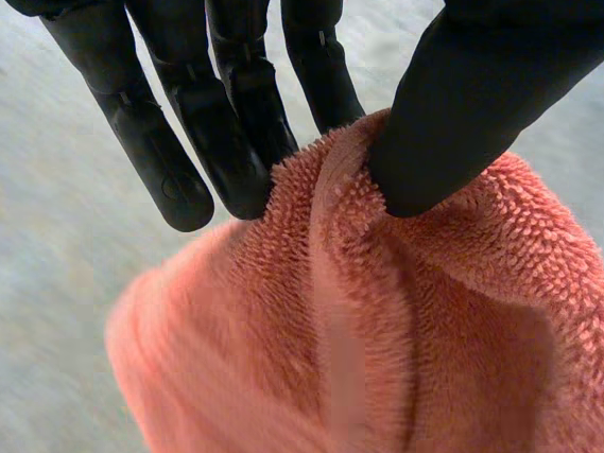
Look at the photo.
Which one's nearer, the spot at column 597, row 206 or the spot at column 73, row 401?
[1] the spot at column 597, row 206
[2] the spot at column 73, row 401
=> 2
